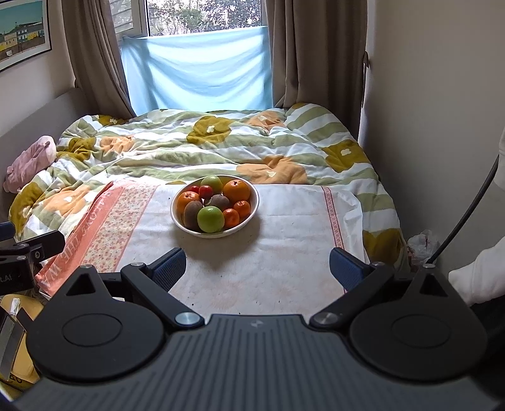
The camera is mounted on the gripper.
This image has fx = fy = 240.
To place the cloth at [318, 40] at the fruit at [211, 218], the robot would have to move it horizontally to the left in the image.
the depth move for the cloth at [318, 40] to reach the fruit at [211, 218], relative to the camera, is closer
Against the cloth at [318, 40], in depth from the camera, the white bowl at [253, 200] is closer.
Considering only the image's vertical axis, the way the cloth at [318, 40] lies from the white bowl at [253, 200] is up.
